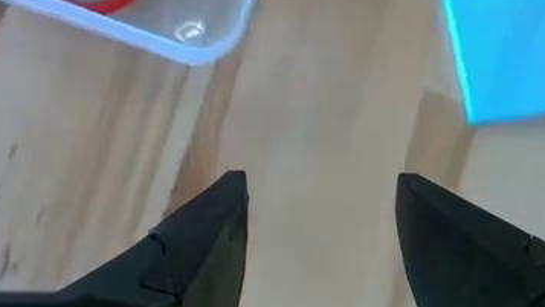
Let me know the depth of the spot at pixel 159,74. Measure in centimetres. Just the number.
20.2

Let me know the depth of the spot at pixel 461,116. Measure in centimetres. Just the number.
22.3

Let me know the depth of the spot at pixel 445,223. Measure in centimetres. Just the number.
8.2

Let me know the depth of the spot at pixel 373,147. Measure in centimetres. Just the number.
21.5

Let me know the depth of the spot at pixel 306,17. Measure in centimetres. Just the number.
21.5

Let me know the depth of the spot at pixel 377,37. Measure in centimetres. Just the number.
22.0

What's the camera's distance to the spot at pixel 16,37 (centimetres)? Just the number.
19.4

